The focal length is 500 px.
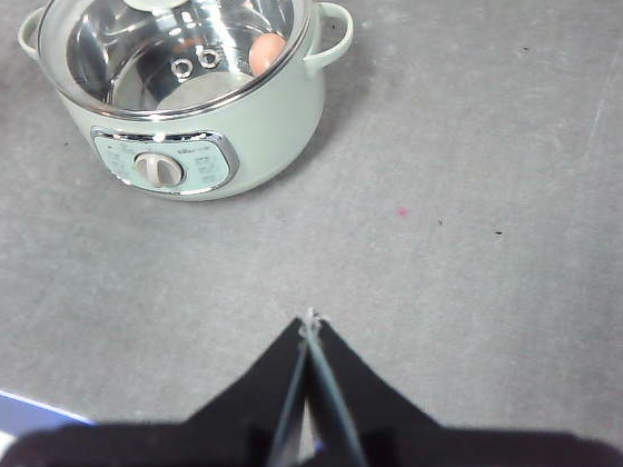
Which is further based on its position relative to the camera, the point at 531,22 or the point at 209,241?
the point at 531,22

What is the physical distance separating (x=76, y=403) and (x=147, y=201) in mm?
197

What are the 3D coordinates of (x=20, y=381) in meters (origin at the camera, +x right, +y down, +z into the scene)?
(-0.247, 0.126, 0.429)

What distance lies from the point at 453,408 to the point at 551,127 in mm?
302

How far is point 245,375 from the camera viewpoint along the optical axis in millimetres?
96

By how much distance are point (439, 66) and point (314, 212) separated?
0.762ft

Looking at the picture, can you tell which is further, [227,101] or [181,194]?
[181,194]

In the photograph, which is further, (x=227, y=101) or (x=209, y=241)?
(x=209, y=241)

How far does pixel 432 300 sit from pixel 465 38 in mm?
327

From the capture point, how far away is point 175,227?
49.1 cm

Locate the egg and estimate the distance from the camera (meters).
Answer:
[266, 50], 0.493 meters

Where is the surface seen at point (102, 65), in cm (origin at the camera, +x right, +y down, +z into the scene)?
(-19.7, -15.9, 47.6)

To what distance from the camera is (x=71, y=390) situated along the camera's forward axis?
1.386ft

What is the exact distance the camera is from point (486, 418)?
385 millimetres

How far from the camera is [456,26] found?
1.936 ft

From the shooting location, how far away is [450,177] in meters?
0.492

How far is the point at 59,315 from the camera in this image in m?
0.456

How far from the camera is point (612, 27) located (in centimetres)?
56.7
